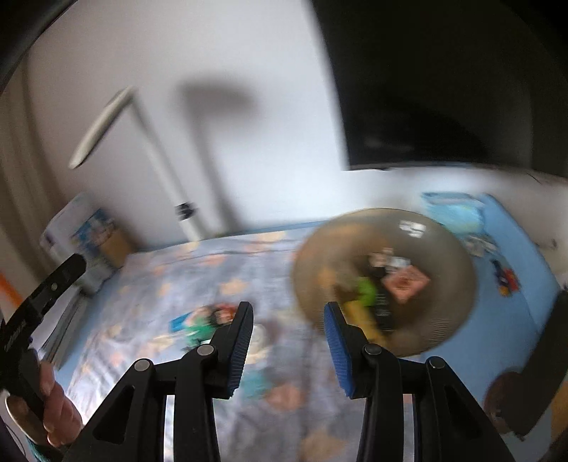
Prompt: How far away from the viewer does pixel 229,213 sit, in centimeters?
Response: ~51.7 cm

Prompt: From the camera's viewpoint, is pixel 275,256 closer in than pixel 227,368? Yes or no?
Response: no

Prompt: what's the real distance pixel 275,256 to pixel 101,284
Measure in centimeters.
Response: ~64.5 cm

Prompt: Find the depth of pixel 267,334. Measure in centimeters.
Response: ~31.4 cm

